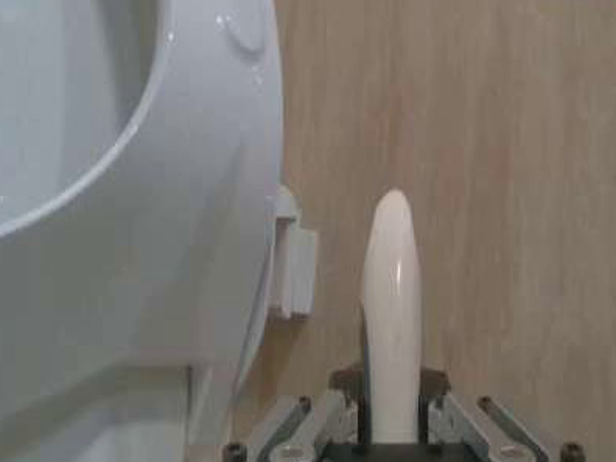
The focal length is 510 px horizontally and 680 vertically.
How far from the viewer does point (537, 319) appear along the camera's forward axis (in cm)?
49.5

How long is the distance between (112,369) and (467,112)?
0.439 meters

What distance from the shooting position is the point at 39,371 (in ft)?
0.847

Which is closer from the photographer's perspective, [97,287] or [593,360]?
[97,287]

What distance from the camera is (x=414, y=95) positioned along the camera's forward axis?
0.633 meters

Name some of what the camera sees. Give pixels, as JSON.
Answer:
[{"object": "toilet brush", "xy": [391, 297]}]

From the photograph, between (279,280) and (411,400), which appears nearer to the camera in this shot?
(411,400)

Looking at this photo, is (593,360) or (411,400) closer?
(411,400)

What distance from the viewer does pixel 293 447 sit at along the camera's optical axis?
0.433ft

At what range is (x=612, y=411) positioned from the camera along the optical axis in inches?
17.29

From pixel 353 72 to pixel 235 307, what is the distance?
1.476ft

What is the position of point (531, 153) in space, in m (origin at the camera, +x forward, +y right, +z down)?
(0.523, 0.242, -0.063)

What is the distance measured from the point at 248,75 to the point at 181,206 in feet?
0.239

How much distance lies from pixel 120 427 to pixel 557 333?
0.397 metres

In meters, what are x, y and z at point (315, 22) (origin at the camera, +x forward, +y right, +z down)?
(0.775, 0.012, -0.238)

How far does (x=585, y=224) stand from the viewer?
1.564 feet

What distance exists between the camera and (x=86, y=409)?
0.293m

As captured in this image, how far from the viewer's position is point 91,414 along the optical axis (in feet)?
0.964
